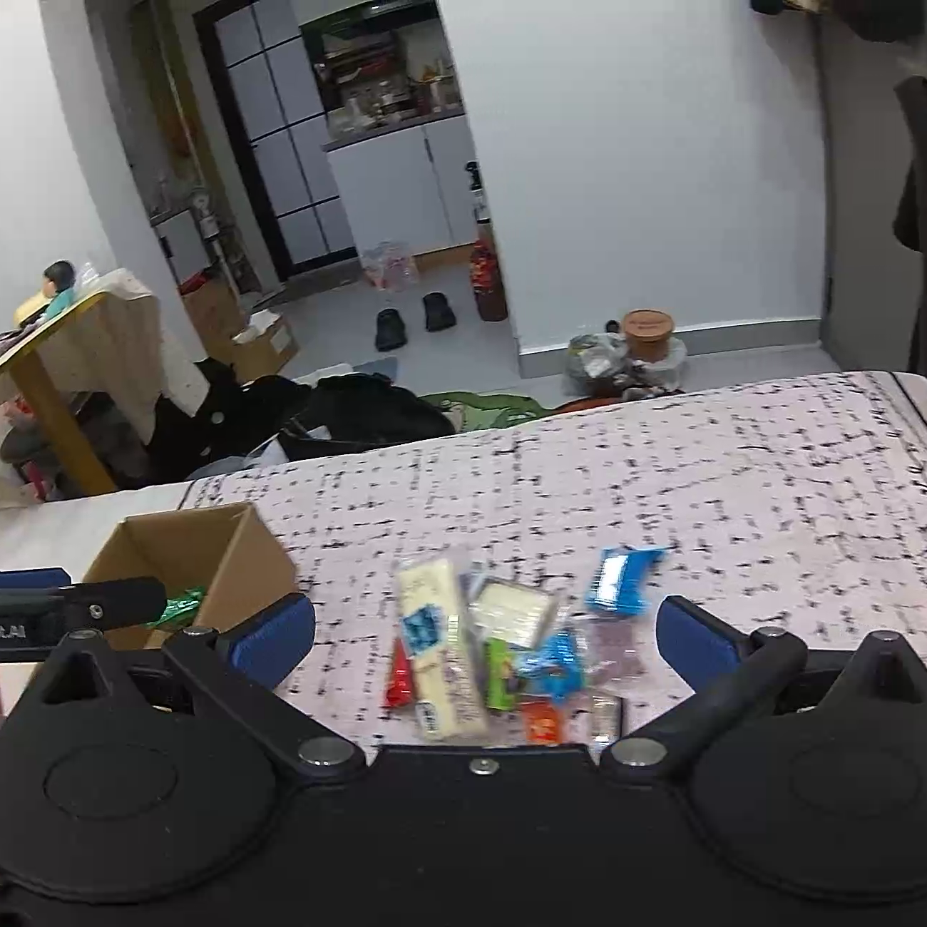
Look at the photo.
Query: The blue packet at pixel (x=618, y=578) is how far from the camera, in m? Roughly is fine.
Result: Roughly 0.33 meters from the viewpoint.
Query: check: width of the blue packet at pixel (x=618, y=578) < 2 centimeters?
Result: No.
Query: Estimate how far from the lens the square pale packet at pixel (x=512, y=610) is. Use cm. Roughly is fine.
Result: The square pale packet at pixel (x=512, y=610) sits about 34 centimeters away.
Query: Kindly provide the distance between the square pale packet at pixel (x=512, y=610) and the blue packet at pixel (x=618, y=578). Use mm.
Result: I get 72 millimeters.
